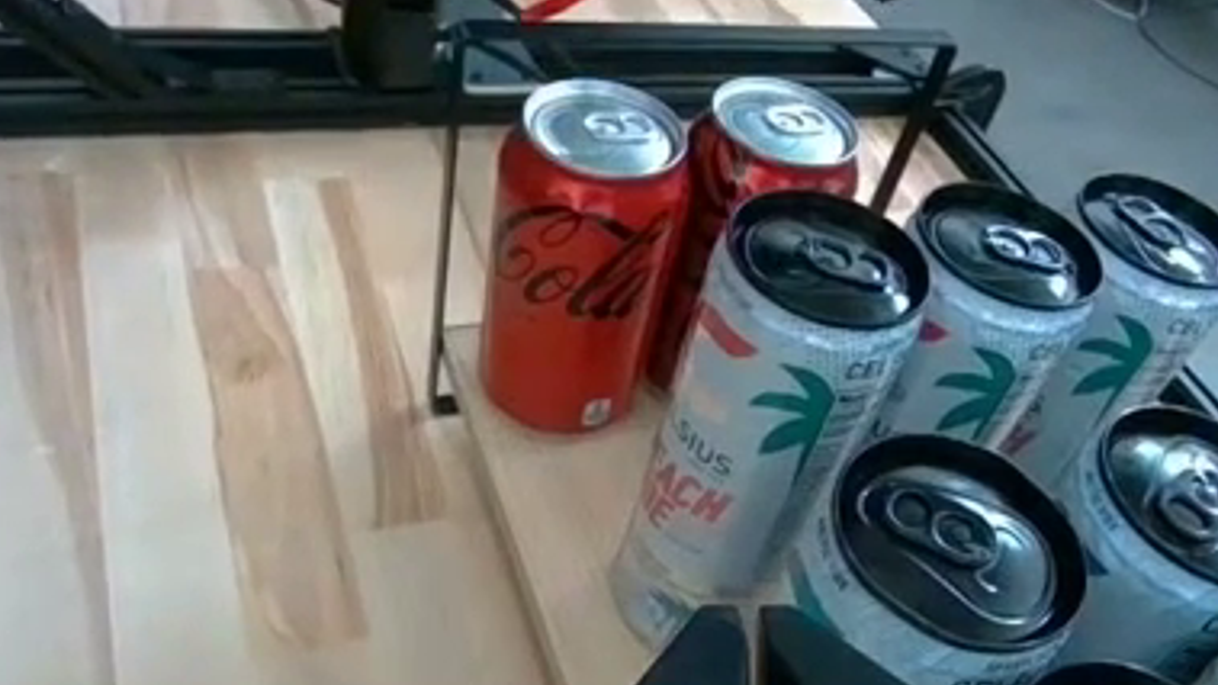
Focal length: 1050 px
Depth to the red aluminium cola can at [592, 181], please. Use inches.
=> 12.7 in
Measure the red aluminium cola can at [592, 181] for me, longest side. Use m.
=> 0.123 m
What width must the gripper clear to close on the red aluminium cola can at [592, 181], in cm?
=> 5.9 cm
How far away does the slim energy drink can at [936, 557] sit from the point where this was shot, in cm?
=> 20.7 cm
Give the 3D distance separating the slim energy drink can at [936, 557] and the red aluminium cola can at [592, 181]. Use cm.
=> 17.5 cm
